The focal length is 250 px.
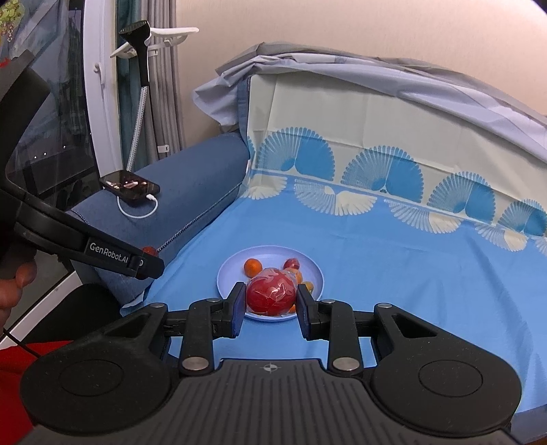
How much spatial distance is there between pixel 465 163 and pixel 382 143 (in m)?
0.30

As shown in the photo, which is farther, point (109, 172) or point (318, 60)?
point (109, 172)

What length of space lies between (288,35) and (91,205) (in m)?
0.91

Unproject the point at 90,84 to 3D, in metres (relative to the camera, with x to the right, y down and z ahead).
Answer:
(-0.840, -0.670, 0.816)

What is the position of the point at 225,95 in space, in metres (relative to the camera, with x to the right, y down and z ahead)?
(-0.168, -0.486, 0.830)

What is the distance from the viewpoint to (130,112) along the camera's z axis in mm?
879

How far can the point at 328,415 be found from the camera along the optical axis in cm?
4.0

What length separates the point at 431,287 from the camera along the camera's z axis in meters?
0.45

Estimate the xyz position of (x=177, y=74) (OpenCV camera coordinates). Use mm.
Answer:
(-455, -742, 1004)

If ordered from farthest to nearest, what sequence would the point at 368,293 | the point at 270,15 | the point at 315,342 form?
the point at 270,15 → the point at 368,293 → the point at 315,342

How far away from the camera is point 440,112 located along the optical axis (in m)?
0.60

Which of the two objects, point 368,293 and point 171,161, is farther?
point 171,161

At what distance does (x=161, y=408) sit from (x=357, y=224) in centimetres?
67.4

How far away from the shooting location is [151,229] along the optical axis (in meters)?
0.46

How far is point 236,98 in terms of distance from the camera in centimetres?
82.8

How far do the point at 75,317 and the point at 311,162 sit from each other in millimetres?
767

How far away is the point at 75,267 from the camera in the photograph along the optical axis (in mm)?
409

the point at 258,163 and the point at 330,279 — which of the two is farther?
the point at 258,163

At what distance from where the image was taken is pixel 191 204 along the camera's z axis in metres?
0.59

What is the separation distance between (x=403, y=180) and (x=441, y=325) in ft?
1.65

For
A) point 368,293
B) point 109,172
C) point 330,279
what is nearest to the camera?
point 368,293

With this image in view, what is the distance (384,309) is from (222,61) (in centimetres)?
116.8

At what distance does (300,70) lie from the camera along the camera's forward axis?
69.6 centimetres
